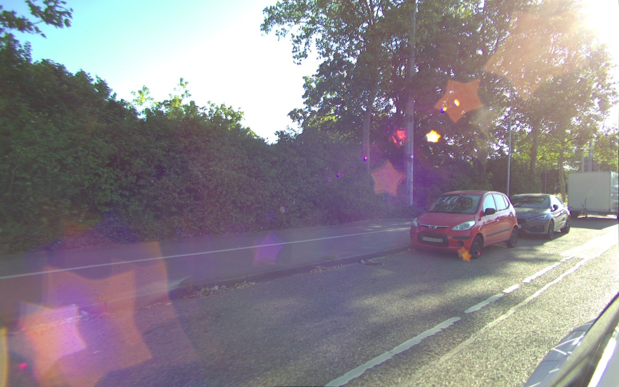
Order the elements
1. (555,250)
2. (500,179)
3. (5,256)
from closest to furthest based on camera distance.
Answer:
1. (5,256)
2. (555,250)
3. (500,179)

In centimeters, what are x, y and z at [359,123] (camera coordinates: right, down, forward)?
(285, -331, 1669)

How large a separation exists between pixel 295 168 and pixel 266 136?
5.07 feet

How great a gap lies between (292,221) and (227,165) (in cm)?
271

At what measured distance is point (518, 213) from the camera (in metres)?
8.86

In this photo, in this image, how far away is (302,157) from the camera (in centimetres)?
1188

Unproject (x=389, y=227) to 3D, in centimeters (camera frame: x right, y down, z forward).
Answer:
(295, 126, 1124)

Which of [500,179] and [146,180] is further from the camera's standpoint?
[500,179]

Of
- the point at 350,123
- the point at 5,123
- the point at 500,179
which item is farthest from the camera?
the point at 500,179

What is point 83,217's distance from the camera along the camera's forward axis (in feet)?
23.7

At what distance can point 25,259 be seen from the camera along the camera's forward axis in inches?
222

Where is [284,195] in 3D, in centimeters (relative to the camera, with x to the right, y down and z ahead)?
(-69, 17, 1034)

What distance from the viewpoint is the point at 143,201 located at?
840cm

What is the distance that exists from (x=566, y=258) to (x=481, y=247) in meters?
1.85

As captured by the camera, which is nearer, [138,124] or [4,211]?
[4,211]

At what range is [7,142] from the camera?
6286mm

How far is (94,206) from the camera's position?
7444 mm

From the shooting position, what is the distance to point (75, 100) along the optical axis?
8.31m

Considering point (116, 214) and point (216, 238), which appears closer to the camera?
point (116, 214)

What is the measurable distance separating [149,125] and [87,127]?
175 cm

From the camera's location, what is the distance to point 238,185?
925 cm

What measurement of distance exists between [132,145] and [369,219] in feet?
28.7

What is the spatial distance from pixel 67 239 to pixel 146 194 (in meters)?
1.76
